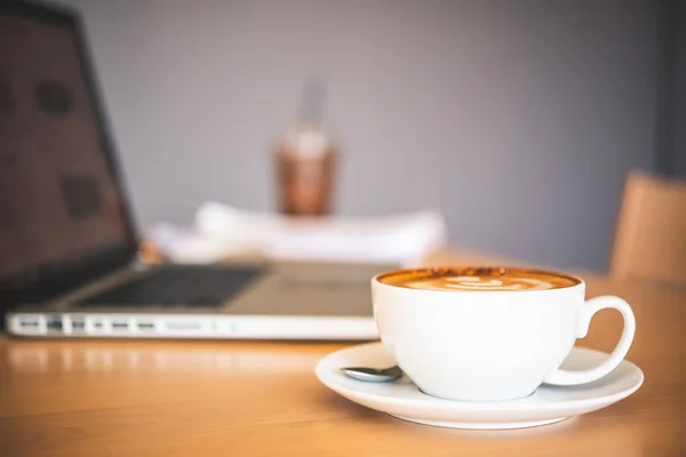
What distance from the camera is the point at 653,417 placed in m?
0.48

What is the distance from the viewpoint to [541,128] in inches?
119

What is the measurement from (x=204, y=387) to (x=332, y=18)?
2354mm

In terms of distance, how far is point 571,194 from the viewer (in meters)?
3.09

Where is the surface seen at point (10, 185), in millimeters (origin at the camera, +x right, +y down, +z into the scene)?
(-306, -40, 812)

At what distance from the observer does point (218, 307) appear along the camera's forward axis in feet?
2.40

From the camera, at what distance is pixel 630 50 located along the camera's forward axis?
3.13 meters

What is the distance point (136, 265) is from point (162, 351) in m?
0.43

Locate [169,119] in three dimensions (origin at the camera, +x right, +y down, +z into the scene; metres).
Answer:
(-0.52, -0.33, 2.66)

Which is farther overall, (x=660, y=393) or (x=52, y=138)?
(x=52, y=138)

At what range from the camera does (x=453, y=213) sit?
296cm

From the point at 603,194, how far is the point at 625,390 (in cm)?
280

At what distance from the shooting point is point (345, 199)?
287 centimetres

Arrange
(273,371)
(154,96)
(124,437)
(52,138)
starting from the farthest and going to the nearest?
1. (154,96)
2. (52,138)
3. (273,371)
4. (124,437)

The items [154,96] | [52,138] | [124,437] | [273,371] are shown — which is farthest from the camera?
[154,96]

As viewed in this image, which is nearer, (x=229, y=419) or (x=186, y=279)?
(x=229, y=419)

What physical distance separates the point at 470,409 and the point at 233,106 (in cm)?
237

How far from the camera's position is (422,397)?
1.54 ft

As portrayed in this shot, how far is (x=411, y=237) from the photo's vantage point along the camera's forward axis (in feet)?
4.76

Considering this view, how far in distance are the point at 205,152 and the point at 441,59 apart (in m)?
0.84

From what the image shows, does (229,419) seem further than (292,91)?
No

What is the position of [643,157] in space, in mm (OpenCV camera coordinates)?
(1085, -258, 3188)

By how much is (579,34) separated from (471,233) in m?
0.79
